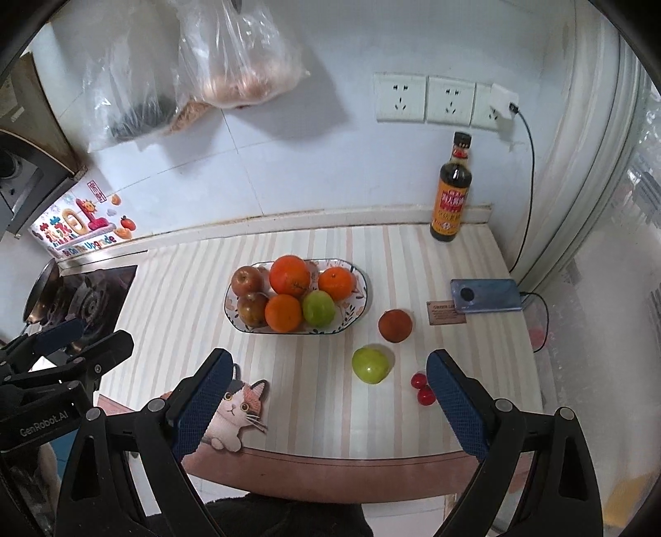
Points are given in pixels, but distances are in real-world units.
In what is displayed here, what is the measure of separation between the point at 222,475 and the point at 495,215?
0.80 m

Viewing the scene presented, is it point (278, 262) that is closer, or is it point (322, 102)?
point (322, 102)

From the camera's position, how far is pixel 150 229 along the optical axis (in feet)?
2.00

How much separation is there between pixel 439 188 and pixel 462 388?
1.482 feet

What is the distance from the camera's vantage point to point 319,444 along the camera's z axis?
340 mm

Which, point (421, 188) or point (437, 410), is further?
point (421, 188)

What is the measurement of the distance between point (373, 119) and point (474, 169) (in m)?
0.24

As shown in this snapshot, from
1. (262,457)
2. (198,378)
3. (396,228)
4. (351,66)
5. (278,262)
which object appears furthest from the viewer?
(396,228)

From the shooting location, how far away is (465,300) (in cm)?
43.3

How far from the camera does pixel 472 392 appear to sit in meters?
0.07

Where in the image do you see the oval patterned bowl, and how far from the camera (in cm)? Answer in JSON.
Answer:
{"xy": [358, 307], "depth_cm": 44.2}

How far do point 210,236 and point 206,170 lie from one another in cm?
20.2

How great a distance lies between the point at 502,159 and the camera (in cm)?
39.6

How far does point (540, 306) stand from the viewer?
45.0 cm

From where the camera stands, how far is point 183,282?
22.07 inches

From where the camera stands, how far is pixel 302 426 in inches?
14.18

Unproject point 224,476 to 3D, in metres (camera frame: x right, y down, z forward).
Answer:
(-0.178, 0.335, 0.313)

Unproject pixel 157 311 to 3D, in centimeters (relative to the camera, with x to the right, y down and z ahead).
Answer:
(-42.1, 7.5, 52.3)
